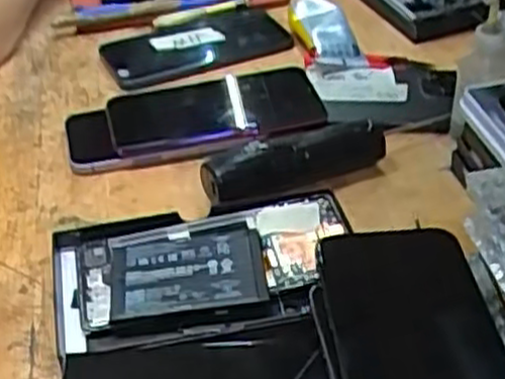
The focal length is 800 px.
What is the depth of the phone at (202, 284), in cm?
46.9
